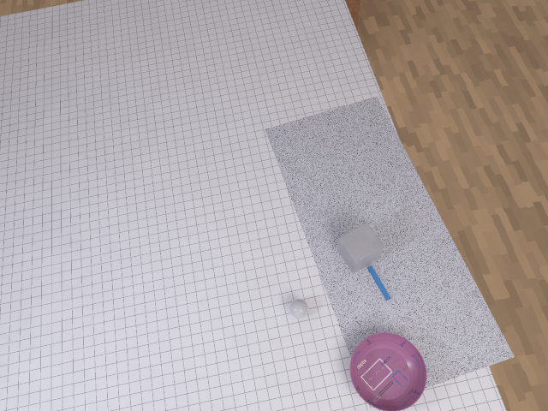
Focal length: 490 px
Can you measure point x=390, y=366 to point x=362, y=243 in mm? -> approx. 248 mm
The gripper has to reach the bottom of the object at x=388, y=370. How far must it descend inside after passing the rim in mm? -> approx. 36 mm
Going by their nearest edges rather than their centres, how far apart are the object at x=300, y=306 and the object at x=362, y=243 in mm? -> approx. 123 mm
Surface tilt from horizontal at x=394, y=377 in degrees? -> approx. 0°
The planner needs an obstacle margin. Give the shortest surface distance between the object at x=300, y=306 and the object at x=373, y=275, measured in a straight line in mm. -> approx. 155 mm
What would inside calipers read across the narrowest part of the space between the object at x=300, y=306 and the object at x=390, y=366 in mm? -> approx. 119 mm
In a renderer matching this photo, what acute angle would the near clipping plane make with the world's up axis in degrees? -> approx. 63°
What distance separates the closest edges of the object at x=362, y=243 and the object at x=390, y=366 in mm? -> approx. 141 mm
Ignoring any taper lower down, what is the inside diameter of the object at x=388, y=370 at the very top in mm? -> approx. 141 mm
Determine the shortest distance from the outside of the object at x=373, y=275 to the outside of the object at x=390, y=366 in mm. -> approx. 80 mm
